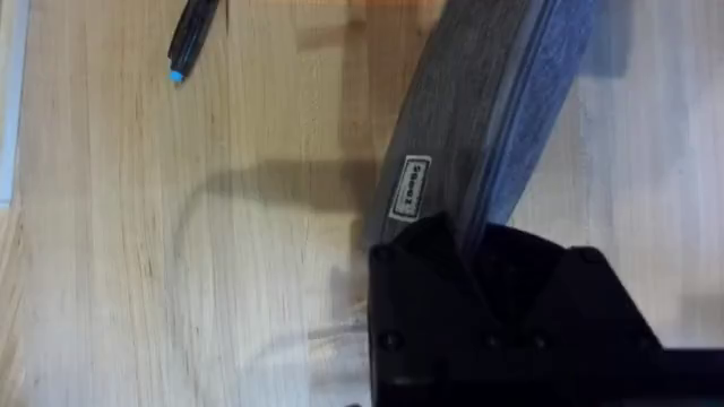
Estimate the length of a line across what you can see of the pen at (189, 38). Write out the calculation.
Physical size ≈ 1.8 cm
Endpoints: (174, 33), (202, 43)
Apparent size = √((202 - 174)² + (43 - 33)²) = 30 px
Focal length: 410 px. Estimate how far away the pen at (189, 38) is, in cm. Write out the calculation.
Depth = focal length · physical size / apparent size = 410 · 1.8 / 30 = 24.6 cm
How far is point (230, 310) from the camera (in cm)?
26.9
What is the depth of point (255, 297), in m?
0.270
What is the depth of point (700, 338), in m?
0.271
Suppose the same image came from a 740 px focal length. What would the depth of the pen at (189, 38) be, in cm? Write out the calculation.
Depth = focal length · physical size / apparent size = 740 · 1.8 / 30 = 44.4 cm
